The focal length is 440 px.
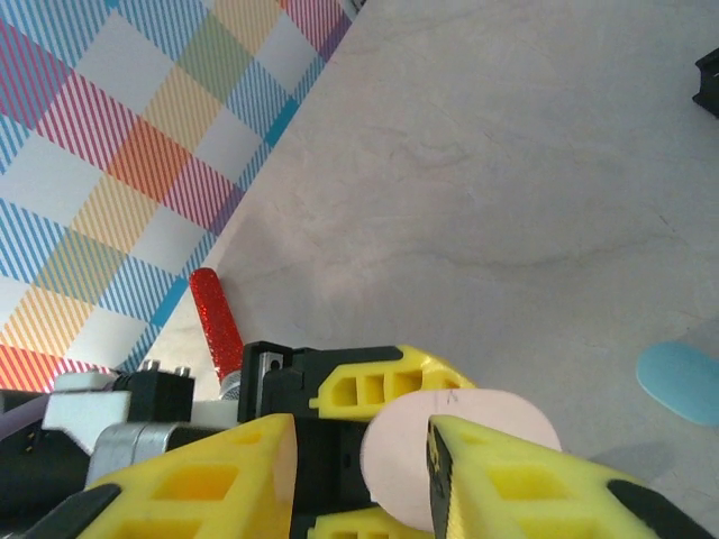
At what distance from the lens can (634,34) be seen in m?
0.420

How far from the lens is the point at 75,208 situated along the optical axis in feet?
1.878

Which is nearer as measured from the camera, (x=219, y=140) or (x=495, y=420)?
(x=495, y=420)

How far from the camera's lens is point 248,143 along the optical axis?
27.96 inches

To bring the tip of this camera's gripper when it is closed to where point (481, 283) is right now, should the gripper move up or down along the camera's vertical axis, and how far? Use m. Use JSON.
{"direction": "up", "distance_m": 0.024}

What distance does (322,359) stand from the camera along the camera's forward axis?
17.3 centimetres

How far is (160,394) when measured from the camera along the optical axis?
135mm

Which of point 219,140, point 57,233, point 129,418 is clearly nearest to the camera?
point 129,418

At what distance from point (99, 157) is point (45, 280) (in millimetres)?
177

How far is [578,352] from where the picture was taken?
13.47 inches

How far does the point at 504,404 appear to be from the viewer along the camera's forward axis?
0.456ft

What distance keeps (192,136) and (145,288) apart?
24.1 cm

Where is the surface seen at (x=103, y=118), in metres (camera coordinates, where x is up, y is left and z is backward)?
(0.195, 0.320, -0.559)

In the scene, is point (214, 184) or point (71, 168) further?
point (214, 184)

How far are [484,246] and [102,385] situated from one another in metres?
0.352

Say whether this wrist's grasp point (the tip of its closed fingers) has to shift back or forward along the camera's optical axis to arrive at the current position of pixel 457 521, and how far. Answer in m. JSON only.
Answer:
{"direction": "back", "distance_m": 0.025}

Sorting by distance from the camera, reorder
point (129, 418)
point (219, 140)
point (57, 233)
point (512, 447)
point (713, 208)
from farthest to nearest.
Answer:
point (219, 140) > point (57, 233) > point (713, 208) > point (129, 418) > point (512, 447)

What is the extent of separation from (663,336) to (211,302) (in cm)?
47.1

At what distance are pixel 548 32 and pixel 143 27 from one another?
488 millimetres

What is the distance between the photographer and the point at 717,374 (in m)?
0.273

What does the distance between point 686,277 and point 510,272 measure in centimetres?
12.9

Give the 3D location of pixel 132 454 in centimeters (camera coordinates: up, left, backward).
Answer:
(-4.9, 5.9, -11.7)

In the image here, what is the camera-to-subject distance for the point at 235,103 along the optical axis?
2.207 ft

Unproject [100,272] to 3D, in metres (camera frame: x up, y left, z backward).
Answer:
(-0.002, 0.360, -0.621)

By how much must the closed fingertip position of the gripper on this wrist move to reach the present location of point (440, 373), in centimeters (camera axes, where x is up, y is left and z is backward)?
(-0.2, -3.0, -6.5)

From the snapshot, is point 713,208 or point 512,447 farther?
point 713,208

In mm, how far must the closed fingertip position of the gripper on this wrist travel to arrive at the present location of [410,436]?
54
